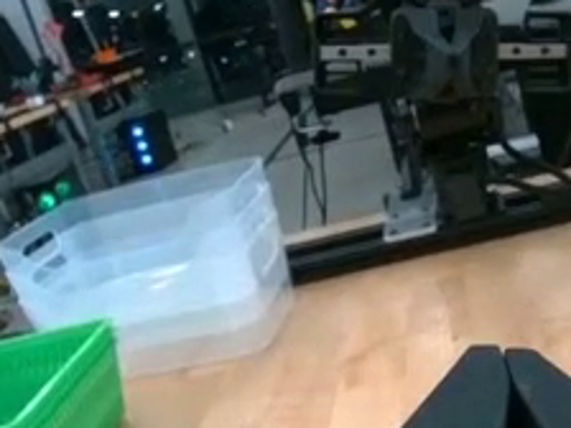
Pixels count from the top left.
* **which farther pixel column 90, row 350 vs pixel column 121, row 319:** pixel column 121, row 319
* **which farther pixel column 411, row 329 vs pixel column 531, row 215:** pixel column 531, row 215
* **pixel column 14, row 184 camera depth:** 470.6 centimeters
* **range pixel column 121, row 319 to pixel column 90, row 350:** 10.4 centimeters
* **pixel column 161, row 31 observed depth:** 491.1 centimeters
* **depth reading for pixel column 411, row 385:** 52.0 centimeters
